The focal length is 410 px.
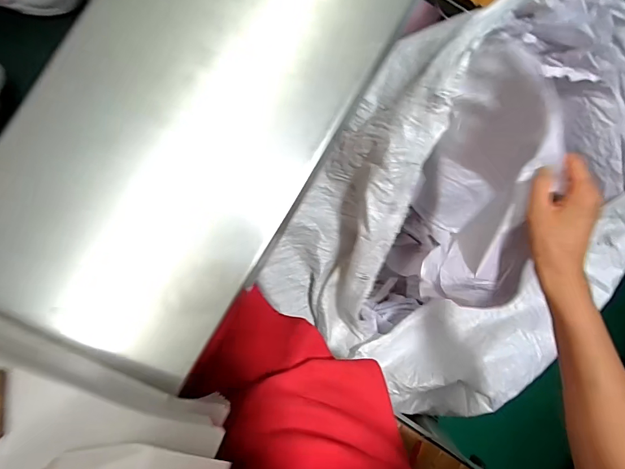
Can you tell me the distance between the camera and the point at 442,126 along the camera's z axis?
1.749 ft

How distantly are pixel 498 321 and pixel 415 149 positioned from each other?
1.118 ft

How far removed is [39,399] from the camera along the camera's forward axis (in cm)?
31.1

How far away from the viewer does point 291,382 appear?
473 mm

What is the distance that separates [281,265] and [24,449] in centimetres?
50.1

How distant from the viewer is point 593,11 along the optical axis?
500 mm

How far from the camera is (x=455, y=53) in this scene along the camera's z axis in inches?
20.80

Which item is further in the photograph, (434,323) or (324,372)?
(434,323)

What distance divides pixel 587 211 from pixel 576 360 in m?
0.138

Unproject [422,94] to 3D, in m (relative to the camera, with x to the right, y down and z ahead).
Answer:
(0.145, -0.178, 0.539)

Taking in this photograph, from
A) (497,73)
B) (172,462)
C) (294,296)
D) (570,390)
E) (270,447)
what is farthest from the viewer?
(294,296)

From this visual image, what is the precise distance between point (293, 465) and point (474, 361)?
0.366m

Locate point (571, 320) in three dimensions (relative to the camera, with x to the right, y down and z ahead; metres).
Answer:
(0.240, 0.080, 0.355)

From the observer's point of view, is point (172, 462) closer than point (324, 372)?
Yes

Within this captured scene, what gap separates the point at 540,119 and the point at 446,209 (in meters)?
0.344

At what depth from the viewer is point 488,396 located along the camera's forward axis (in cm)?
62.2

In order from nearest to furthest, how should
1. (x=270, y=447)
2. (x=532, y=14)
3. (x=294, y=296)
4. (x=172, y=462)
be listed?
1. (x=172, y=462)
2. (x=270, y=447)
3. (x=532, y=14)
4. (x=294, y=296)

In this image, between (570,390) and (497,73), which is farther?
(497,73)

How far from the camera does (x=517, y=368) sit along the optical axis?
24.47 inches

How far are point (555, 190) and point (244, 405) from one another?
398mm

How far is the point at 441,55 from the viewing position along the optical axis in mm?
542

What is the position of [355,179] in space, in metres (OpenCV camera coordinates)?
(0.076, -0.089, 0.696)

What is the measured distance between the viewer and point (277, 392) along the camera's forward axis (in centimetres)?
46.3
